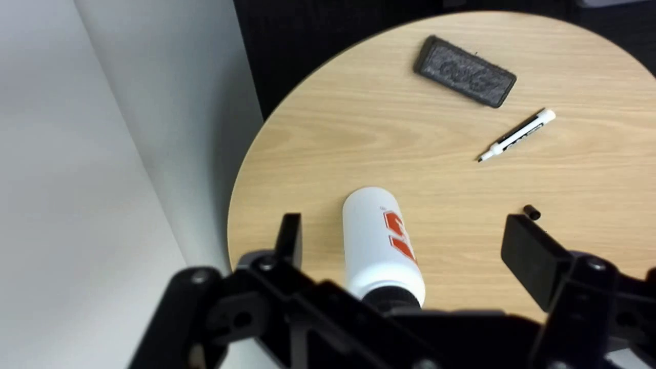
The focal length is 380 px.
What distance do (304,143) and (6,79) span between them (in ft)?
1.110

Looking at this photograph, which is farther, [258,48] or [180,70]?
[258,48]

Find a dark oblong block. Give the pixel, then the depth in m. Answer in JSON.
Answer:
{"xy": [465, 72], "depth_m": 0.486}

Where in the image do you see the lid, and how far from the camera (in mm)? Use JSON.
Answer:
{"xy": [391, 296], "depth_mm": 382}

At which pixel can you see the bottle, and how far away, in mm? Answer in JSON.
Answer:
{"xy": [370, 230], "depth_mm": 477}

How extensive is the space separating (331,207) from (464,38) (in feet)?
1.003

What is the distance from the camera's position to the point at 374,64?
0.504m

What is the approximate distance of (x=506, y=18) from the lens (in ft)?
1.578

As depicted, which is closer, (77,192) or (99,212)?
(77,192)

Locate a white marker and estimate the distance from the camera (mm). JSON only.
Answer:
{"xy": [517, 135], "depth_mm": 534}

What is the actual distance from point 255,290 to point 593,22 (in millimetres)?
1533

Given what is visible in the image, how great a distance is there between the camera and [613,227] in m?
0.621

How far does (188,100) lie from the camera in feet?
2.013

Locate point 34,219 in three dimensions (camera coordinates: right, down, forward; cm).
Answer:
(-23.2, 2.6, 29.5)

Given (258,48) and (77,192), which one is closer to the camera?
(77,192)

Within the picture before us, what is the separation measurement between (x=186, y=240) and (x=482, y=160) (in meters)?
0.451

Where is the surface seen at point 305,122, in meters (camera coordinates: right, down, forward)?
(-0.037, -0.091, 0.537)

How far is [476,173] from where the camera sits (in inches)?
22.73

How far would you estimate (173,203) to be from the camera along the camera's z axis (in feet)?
1.690

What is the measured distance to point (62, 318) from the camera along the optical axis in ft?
1.022

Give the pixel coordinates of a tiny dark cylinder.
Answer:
(532,212)

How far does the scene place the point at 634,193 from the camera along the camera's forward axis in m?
0.594
